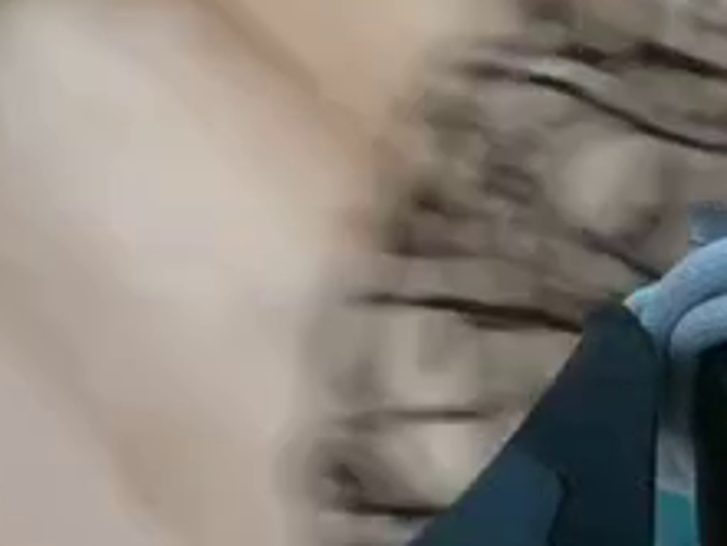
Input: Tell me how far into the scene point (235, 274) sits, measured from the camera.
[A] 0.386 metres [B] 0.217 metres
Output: [A] 0.386 metres
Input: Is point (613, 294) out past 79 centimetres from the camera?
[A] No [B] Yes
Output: [A] No
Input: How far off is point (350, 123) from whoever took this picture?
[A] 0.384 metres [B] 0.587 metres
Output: [A] 0.384 metres
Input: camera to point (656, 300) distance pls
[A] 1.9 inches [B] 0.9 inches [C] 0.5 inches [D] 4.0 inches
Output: [D] 4.0 inches
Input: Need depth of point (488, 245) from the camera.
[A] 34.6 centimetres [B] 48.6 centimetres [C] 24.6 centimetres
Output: [A] 34.6 centimetres
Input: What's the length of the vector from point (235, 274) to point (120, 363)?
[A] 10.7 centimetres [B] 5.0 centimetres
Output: [B] 5.0 centimetres
